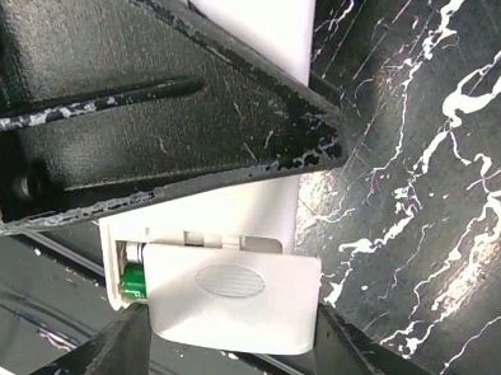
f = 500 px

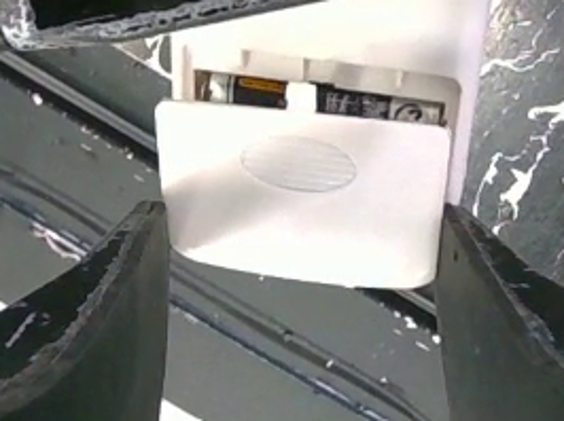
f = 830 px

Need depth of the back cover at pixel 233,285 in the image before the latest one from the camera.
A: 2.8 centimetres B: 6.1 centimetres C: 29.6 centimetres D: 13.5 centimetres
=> D
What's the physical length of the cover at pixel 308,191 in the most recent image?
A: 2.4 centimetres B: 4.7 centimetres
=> B
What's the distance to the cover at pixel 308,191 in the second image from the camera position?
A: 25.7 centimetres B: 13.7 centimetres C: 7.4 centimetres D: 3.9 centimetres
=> B
